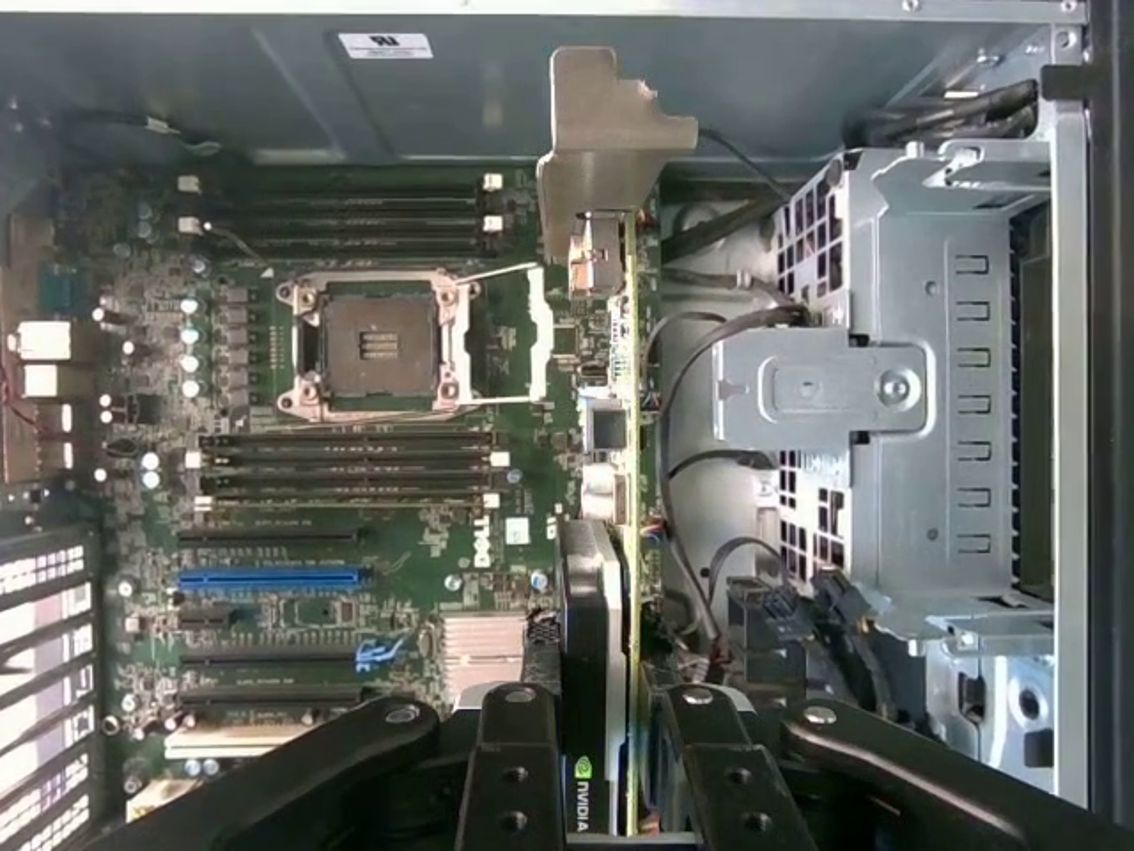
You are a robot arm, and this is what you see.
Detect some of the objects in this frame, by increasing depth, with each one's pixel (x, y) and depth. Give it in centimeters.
- black cable: [1003, 112], 24.4 cm
- black cable: [794, 314], 29.9 cm
- black RAM slot: [201, 538], 34.5 cm
- black RAM slot: [190, 617], 34.7 cm
- black RAM slot: [282, 227], 34.9 cm
- black RAM slot: [289, 499], 34.9 cm
- black RAM slot: [466, 249], 34.9 cm
- green computer motherboard: [349, 421], 35.0 cm
- black RAM slot: [454, 195], 35.0 cm
- blue PCIe slot: [266, 578], 35.0 cm
- black RAM slot: [396, 440], 35.1 cm
- CPU socket: [367, 344], 35.1 cm
- black RAM slot: [443, 460], 35.1 cm
- black RAM slot: [243, 695], 35.2 cm
- black RAM slot: [275, 655], 35.3 cm
- black cable: [684, 243], 36.9 cm
- black cable: [755, 460], 37.0 cm

